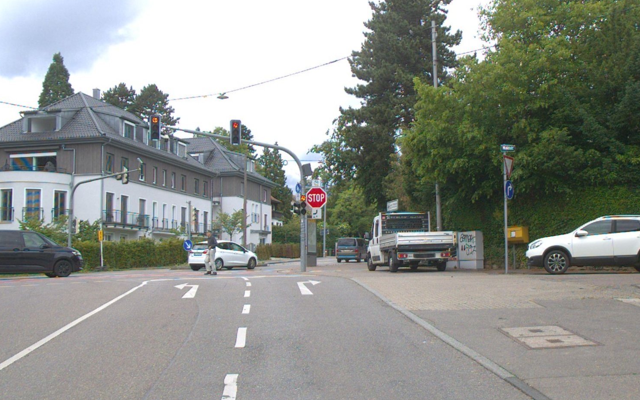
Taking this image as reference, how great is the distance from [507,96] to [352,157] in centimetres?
1644

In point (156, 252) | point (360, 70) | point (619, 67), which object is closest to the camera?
point (619, 67)

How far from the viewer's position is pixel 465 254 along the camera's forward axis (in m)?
27.2

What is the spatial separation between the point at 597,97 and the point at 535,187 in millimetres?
3608

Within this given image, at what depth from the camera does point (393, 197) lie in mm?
36286

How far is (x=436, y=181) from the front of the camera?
1007 inches

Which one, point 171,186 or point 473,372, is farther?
point 171,186

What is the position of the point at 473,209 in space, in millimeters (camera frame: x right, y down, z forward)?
(6011, 369, 26997)

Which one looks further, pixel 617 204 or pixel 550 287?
pixel 617 204

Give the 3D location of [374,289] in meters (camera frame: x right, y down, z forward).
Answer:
(1.20, 1.89, 15.26)

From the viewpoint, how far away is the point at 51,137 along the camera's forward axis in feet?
186

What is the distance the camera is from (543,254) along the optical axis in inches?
789

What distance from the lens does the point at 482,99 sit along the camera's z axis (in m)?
23.8

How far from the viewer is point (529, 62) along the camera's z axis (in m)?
23.4

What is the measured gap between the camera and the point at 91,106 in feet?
202

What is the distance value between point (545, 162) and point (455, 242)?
406 cm

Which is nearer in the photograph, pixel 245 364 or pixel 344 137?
pixel 245 364

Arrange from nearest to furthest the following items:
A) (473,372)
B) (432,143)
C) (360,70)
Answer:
1. (473,372)
2. (432,143)
3. (360,70)

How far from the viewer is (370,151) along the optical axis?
130 feet

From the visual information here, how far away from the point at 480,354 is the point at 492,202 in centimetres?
1899

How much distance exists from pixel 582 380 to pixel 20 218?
53.1m

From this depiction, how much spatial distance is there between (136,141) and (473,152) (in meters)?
43.5

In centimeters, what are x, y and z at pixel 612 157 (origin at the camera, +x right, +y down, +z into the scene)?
(933, -129, 2176)
